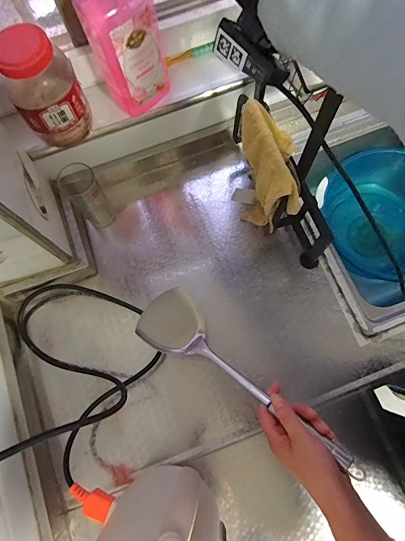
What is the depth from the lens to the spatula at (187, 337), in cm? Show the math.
Opposite edges: (164, 291), (359, 480)
Real span across the view ≈ 37.3 cm
Span in the image = √((359 − 164)² + (480 − 291)²) = 272 px
Focal length ≈ 350 px
Distance from the camera = focal length × real span ÷ span in the image = 350 × 37.3 ÷ 272 = 48.0 cm
